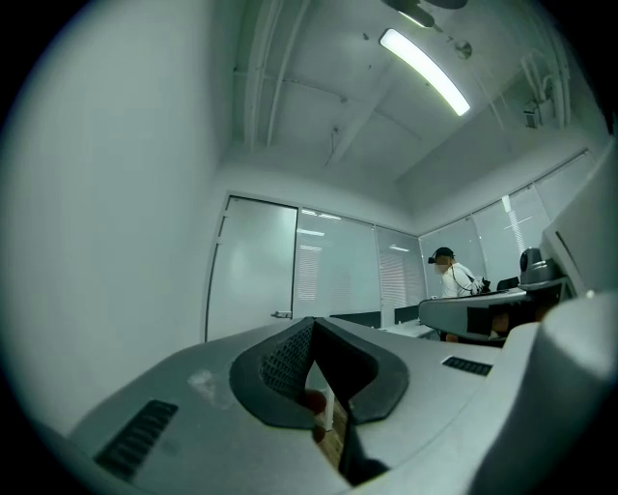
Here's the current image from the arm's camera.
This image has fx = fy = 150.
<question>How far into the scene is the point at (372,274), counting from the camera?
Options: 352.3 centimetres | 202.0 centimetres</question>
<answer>202.0 centimetres</answer>
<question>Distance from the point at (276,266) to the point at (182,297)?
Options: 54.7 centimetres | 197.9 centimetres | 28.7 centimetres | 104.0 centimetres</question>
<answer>104.0 centimetres</answer>
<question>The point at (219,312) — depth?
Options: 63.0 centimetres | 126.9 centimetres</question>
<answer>126.9 centimetres</answer>
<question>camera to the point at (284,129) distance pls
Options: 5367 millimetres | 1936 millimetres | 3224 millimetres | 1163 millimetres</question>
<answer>1936 millimetres</answer>
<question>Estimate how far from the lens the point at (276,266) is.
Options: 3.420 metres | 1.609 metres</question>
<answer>1.609 metres</answer>
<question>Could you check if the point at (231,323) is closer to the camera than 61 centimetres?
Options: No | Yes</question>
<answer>No</answer>
